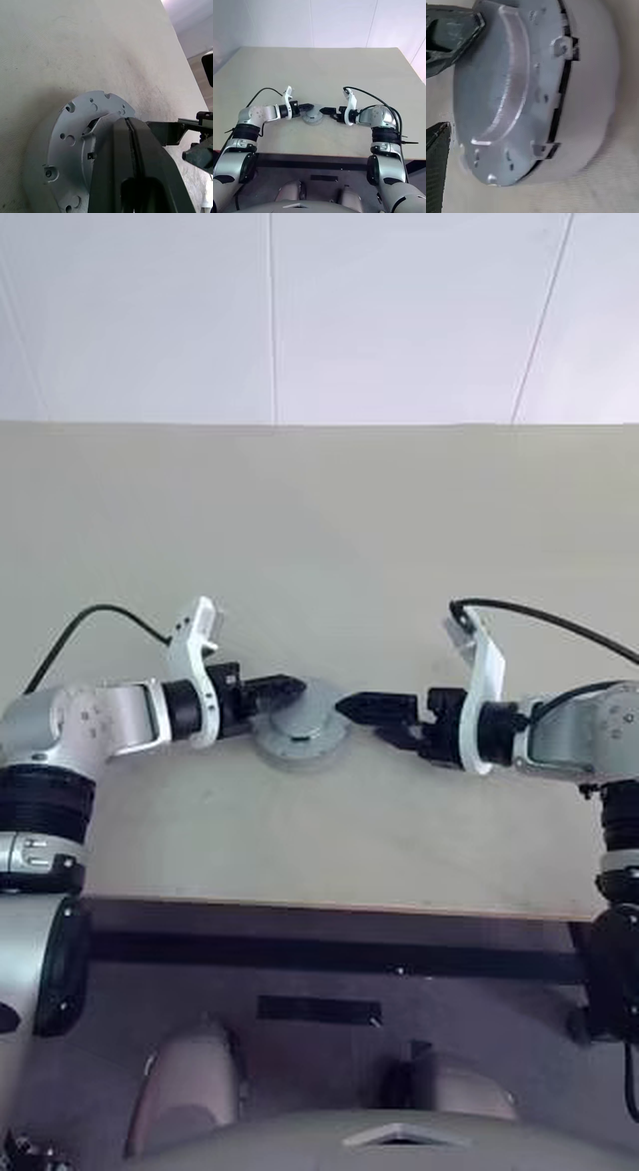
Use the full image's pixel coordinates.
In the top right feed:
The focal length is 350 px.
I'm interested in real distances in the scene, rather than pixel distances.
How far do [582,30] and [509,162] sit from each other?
5.0cm

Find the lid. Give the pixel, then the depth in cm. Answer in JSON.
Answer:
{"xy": [506, 78], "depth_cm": 11.8}

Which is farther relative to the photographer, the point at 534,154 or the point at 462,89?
the point at 462,89

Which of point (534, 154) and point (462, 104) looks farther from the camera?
point (462, 104)

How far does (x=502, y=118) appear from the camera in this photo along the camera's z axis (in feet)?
0.40

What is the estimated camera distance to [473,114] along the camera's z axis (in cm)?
14.0

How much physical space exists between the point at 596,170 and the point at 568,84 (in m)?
0.04

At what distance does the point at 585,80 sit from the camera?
0.11m

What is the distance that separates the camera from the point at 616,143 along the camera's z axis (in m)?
0.12

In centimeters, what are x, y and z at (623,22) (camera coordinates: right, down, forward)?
(3.2, -3.0, 12.3)

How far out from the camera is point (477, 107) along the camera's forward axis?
136 mm

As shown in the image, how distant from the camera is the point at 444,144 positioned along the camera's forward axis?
94 mm

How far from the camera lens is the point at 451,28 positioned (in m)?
0.13

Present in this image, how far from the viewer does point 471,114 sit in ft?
0.46

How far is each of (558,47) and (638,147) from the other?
0.04 metres

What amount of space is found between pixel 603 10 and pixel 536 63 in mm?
34

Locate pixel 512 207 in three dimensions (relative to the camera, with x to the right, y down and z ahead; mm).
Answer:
(-10, 50, 177)
